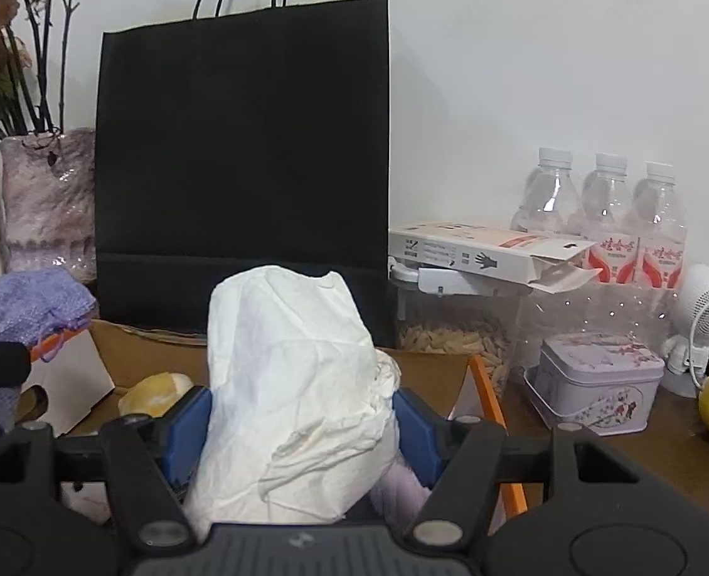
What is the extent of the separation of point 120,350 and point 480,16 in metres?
0.454

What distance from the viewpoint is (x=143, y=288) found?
1.209 feet

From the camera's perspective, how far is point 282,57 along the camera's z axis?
30.9cm

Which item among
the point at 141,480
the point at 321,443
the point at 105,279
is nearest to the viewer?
the point at 141,480

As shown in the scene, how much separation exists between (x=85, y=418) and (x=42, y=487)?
33.2 centimetres

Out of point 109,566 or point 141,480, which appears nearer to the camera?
point 109,566

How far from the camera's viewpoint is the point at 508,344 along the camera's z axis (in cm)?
36.8

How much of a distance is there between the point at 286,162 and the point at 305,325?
0.208 m

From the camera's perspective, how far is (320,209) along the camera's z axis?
0.333 metres

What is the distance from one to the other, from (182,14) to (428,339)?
1.326ft

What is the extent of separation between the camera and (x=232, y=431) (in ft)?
0.391

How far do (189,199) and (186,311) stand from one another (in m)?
0.093

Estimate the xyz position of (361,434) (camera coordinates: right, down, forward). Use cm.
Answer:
(0.2, 4.0, 12.4)

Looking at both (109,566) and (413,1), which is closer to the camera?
(109,566)

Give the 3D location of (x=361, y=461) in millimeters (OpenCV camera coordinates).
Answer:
(3, 48, 123)

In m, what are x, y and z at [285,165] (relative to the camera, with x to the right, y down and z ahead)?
(-0.049, -0.089, 0.329)

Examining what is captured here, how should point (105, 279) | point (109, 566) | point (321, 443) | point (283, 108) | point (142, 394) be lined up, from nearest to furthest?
point (109, 566)
point (321, 443)
point (142, 394)
point (283, 108)
point (105, 279)

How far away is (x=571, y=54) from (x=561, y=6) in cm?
5.1

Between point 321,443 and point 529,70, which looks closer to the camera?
point 321,443

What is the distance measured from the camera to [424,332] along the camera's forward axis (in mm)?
372

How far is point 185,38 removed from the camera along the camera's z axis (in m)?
0.316

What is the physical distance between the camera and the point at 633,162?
1.339 feet

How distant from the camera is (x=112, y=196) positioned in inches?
13.92
